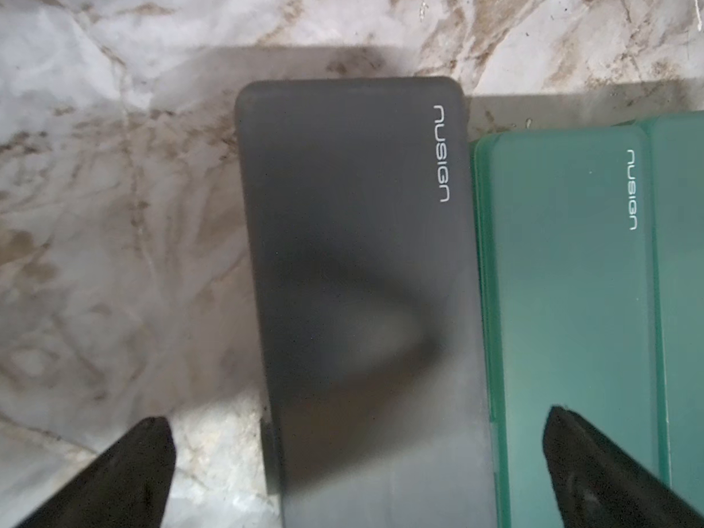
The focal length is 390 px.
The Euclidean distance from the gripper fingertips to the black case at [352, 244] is 1.7 inches.
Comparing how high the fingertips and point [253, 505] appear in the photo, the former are higher.
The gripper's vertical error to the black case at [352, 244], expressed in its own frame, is 1.3 inches up.
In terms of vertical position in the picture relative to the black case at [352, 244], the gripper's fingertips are further down.
